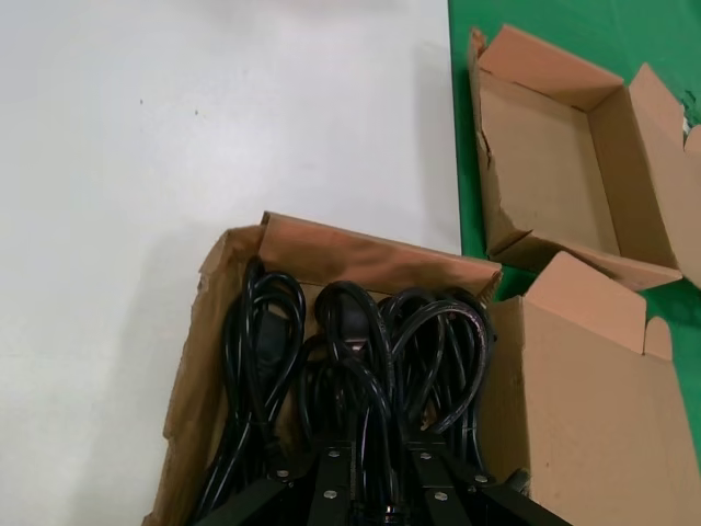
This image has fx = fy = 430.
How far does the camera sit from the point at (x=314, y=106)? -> 14.8 in
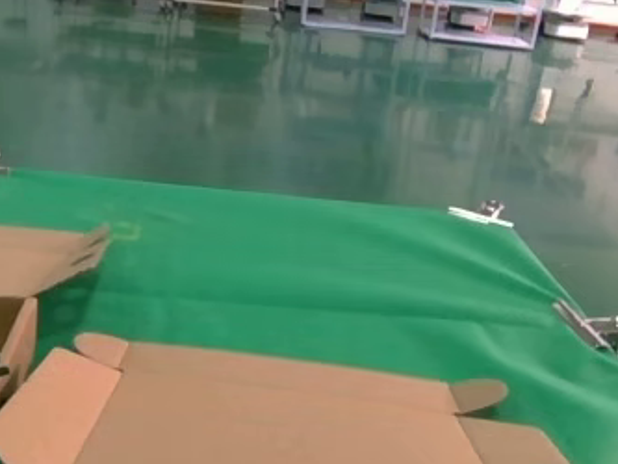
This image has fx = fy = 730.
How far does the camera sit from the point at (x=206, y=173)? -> 116.4 in
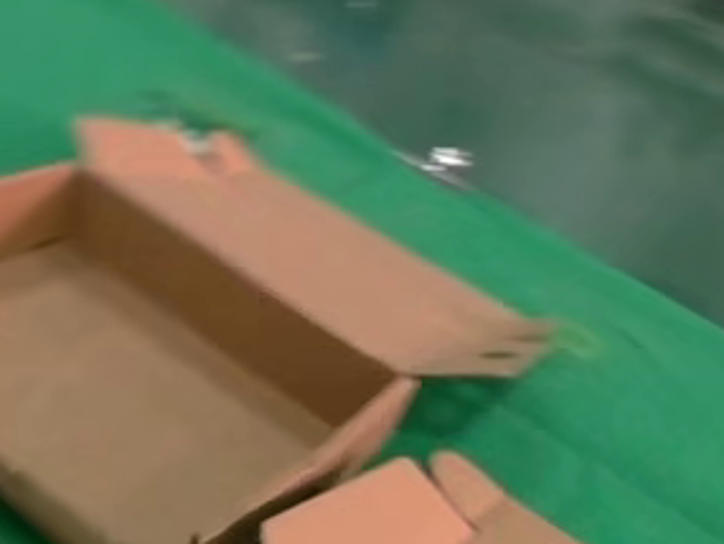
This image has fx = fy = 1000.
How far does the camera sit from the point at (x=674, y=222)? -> 132.5 in
